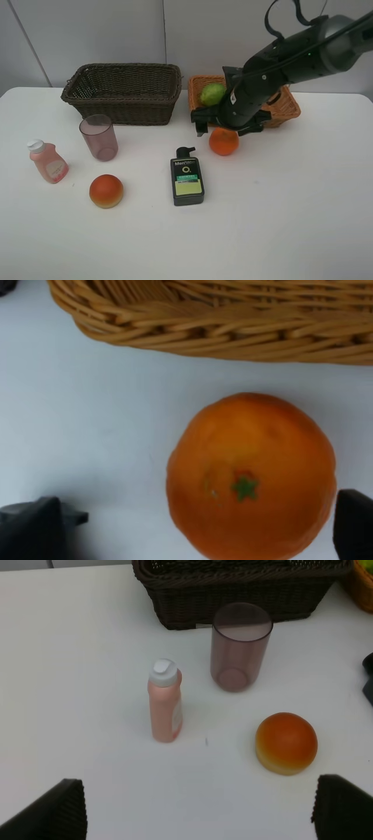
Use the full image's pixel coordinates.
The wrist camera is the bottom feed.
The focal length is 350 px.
Q: Tell me how far into the scene the pink white-capped bottle at (x=164, y=703) sits, measured from the camera. Measure in mm. Return JSON.
A: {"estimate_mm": 352}
Q: Does the pink white-capped bottle at (x=164, y=703) have a width larger than 45 millimetres? Return JSON.
A: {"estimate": false}
